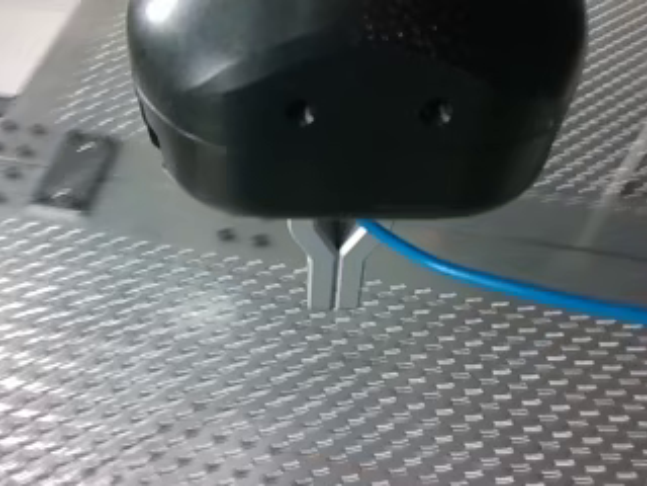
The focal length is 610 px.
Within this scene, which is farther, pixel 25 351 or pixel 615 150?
pixel 615 150

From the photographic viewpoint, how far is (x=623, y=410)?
1.461 ft

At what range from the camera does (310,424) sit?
0.428 meters

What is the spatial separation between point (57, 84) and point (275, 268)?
33.0 centimetres

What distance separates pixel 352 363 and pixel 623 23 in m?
0.547

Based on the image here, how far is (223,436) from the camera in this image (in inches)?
16.55

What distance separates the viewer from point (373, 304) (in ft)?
1.611

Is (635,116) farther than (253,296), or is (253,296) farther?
(635,116)

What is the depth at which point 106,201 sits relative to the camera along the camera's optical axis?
546 millimetres

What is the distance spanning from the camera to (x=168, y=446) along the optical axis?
415 mm

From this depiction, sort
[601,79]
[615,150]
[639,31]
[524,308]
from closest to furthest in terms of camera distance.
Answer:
[524,308] < [615,150] < [601,79] < [639,31]

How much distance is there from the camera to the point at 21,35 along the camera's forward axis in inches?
28.46

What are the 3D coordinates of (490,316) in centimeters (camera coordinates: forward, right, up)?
(48.8, 13.0, -5.8)

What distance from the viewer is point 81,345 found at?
459 millimetres

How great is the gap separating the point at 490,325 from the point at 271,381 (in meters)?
0.175

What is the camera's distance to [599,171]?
23.23 inches

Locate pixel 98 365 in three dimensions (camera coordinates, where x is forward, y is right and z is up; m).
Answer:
(0.450, -0.169, -0.092)

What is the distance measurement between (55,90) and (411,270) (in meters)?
0.413

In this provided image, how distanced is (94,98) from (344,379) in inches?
15.61

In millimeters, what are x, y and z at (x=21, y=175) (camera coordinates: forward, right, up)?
(560, -280, 63)

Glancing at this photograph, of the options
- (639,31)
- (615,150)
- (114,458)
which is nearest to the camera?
(114,458)

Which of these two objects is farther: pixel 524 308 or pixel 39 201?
pixel 39 201

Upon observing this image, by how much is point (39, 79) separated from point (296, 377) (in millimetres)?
433
